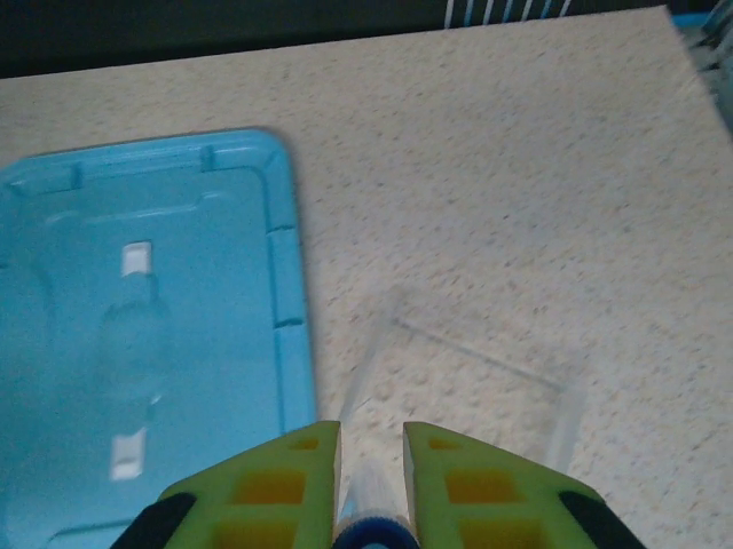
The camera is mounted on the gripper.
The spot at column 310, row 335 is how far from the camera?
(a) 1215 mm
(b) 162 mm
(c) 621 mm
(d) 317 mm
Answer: (d)
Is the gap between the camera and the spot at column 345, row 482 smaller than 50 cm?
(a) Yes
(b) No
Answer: (a)
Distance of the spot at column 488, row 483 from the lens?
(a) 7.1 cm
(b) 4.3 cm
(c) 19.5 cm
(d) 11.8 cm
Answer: (a)
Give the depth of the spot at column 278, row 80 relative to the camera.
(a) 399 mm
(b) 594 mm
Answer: (a)
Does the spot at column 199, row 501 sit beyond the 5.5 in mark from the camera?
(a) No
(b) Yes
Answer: (a)
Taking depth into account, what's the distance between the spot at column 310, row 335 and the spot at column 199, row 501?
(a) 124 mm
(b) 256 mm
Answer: (b)
